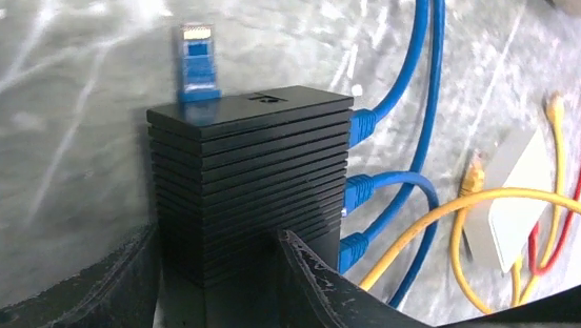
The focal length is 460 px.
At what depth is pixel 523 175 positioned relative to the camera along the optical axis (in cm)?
37.6

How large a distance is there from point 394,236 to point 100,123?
0.673 ft

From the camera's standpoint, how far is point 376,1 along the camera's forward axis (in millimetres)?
233

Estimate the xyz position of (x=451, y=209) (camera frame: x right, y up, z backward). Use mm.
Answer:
(100, -29, -297)

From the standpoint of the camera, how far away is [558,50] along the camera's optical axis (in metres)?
0.457

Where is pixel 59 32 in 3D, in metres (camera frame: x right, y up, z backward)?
(-0.066, 0.038, -0.124)

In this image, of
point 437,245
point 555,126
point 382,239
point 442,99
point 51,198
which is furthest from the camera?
point 555,126

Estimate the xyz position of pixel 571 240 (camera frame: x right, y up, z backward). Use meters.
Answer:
(0.383, -0.106, -0.665)

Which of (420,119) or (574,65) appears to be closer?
(420,119)

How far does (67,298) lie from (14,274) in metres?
0.058

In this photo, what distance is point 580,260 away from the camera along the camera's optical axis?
28.20 inches

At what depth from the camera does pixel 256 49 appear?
18.0cm

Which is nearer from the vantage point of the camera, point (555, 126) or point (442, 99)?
point (442, 99)

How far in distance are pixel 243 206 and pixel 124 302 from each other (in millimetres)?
48

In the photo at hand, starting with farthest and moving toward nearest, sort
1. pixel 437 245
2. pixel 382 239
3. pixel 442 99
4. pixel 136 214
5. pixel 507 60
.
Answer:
pixel 507 60
pixel 437 245
pixel 442 99
pixel 382 239
pixel 136 214

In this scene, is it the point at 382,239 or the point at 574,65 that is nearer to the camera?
the point at 382,239

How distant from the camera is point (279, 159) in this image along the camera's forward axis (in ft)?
0.460

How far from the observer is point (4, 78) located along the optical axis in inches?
4.52

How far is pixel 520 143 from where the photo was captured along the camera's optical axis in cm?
38.6

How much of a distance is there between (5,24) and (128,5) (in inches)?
1.47

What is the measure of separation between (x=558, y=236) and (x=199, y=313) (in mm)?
575

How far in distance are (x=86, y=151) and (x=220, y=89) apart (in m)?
0.056

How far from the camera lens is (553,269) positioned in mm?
617
